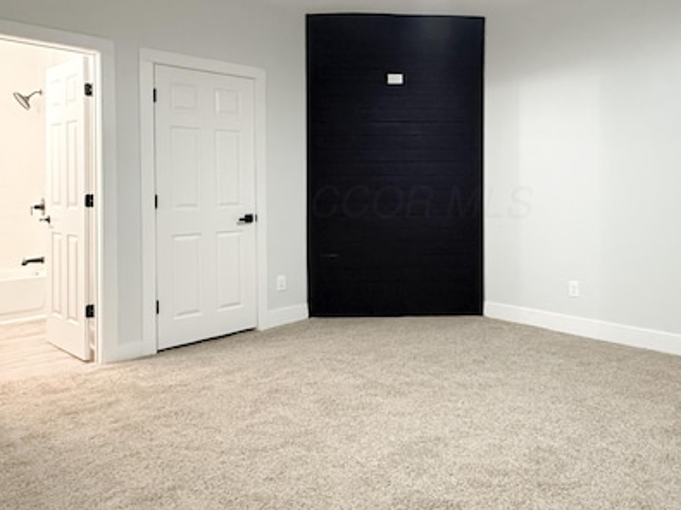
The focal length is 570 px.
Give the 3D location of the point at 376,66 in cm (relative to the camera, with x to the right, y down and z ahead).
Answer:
(31, -159, 470)

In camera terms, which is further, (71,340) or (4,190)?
(4,190)

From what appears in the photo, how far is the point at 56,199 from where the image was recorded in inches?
175

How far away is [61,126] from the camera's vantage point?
4304mm

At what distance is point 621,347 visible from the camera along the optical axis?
3828 millimetres

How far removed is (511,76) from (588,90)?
0.70 metres

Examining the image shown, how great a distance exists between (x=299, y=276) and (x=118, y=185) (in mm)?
1620

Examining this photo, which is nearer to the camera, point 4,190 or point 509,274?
point 509,274

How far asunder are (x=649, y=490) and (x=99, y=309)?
3.37 meters

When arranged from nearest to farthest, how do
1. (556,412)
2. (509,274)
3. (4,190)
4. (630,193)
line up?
(556,412) < (630,193) < (509,274) < (4,190)

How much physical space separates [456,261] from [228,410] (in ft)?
8.01

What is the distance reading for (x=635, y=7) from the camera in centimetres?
361

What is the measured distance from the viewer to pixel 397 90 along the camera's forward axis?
15.4ft

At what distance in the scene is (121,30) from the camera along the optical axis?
3908 mm

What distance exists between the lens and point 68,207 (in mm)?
4271

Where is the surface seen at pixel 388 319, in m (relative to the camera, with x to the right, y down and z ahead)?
(0.42, 0.53, 4.86)

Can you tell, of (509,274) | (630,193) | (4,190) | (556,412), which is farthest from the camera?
(4,190)

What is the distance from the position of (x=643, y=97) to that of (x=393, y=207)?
6.98ft

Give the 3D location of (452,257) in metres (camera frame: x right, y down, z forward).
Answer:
(0.97, 0.01, 4.83)

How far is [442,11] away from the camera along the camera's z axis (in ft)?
14.8

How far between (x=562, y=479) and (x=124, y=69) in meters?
3.56

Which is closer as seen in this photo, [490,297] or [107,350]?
[107,350]

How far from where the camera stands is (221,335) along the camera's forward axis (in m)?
4.63
